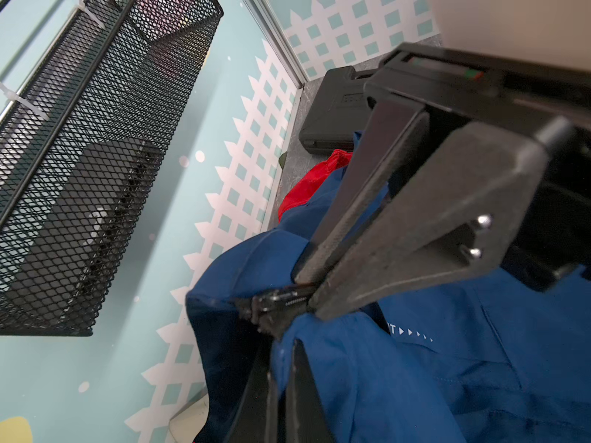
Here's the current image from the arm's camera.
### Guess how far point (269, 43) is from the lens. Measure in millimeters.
Depth: 652 millimeters.

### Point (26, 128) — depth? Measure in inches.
9.7 inches from the camera.

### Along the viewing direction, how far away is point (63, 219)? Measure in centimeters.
About 17.1 centimeters from the camera.

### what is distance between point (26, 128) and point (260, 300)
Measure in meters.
Close to 0.346 meters.

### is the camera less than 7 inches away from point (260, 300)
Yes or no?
yes

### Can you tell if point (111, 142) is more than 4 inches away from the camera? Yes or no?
yes

